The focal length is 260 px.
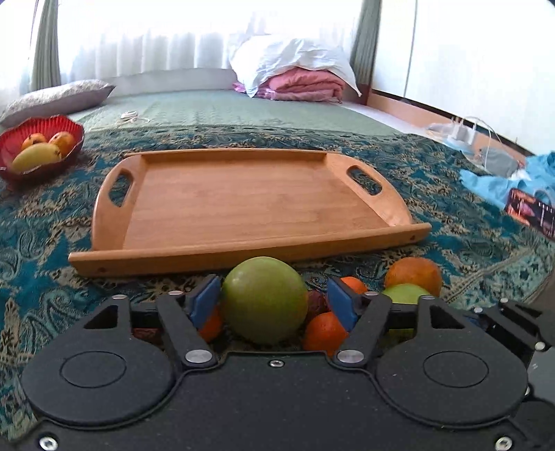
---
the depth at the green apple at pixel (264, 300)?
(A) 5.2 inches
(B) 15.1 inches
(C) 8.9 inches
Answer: A
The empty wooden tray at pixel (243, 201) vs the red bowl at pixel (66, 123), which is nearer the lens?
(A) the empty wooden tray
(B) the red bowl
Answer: A
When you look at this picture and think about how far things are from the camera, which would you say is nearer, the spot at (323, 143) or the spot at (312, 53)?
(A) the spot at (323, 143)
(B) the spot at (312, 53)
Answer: A
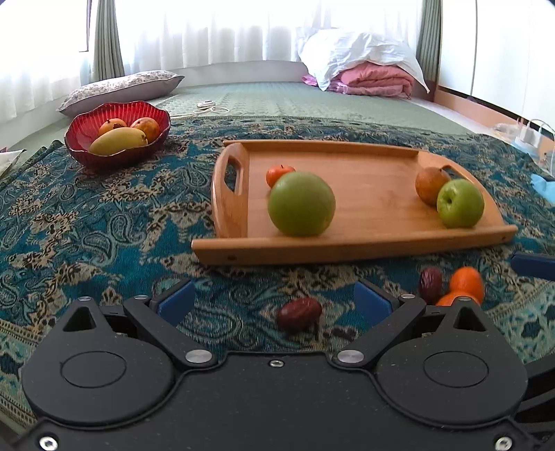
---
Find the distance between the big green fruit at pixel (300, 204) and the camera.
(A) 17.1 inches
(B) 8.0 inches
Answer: B
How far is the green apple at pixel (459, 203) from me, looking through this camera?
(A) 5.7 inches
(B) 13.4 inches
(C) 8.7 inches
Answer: C
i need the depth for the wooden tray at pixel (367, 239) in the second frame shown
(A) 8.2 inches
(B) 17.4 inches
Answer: A
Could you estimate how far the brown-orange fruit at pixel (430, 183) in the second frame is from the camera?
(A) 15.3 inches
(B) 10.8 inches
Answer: B
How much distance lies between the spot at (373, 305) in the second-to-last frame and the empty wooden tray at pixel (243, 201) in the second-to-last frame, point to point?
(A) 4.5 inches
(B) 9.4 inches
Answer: B
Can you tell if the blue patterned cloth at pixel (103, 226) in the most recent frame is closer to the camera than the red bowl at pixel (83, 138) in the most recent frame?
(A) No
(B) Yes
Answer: B
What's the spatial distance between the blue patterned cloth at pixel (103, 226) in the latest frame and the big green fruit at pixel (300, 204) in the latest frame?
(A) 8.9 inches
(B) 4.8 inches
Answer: A
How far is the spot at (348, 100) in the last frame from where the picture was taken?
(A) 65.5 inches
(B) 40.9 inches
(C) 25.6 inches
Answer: B
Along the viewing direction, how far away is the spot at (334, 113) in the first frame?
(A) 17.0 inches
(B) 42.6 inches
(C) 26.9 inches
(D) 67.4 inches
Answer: B
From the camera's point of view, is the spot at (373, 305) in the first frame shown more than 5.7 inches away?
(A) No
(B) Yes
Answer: A
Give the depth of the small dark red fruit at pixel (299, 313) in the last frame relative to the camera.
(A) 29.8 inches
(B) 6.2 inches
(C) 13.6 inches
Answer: B
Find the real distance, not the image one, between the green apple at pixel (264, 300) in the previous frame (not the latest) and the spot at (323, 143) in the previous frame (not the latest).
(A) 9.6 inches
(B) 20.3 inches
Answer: B
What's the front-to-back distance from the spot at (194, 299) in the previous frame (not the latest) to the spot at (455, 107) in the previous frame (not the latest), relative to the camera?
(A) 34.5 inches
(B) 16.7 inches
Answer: A
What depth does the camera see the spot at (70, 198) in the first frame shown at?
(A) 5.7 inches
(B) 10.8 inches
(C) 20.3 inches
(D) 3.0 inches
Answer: B
